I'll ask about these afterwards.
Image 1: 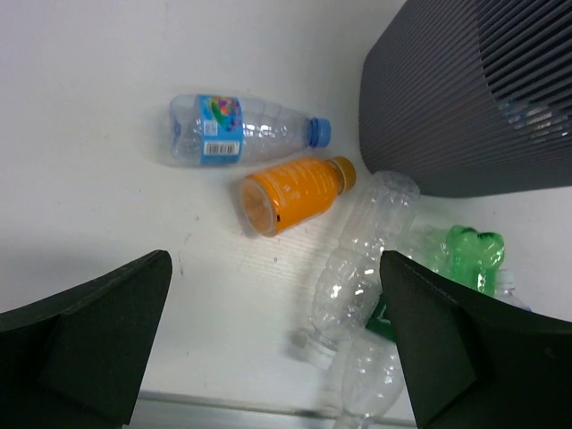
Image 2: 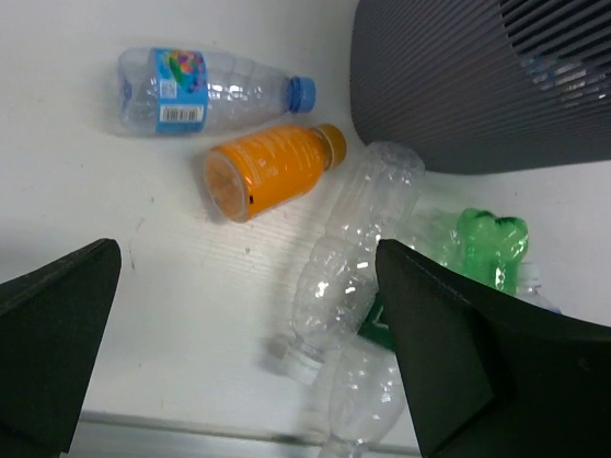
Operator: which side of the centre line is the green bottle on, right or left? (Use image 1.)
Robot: Right.
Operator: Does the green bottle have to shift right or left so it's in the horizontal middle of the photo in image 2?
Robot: Left.
